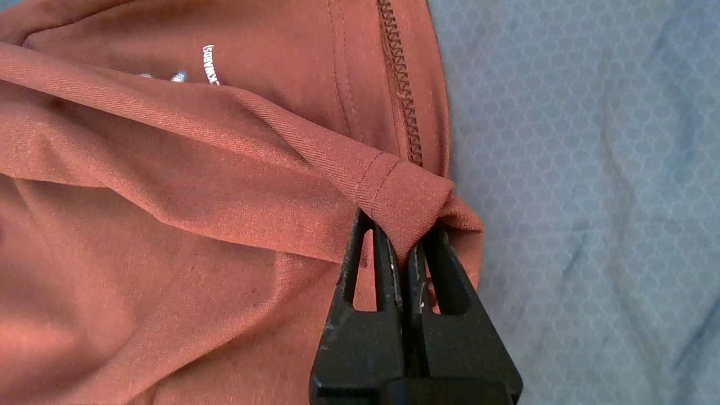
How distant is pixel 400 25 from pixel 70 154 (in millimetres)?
160

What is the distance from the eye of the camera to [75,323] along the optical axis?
0.595 feet

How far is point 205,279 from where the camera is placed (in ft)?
0.556

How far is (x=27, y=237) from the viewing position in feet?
0.615

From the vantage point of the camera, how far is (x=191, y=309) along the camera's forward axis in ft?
0.545

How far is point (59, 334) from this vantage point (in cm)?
18.1

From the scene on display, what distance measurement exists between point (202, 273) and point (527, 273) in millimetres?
145

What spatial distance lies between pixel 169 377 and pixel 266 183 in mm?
104

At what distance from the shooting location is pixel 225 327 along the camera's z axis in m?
0.158

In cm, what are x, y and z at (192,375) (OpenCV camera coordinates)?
(-8.0, 8.0, 16.8)

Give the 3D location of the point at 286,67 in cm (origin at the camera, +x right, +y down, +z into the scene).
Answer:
(-3.4, -6.2, 16.2)

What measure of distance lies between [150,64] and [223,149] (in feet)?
0.199

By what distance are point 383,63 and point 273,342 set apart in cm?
13.2

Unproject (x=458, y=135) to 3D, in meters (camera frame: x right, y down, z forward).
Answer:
(0.041, -0.029, 0.155)

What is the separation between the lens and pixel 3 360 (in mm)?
180

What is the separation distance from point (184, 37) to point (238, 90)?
0.049 meters

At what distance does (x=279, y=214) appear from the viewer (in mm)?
152

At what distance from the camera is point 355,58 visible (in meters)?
0.155
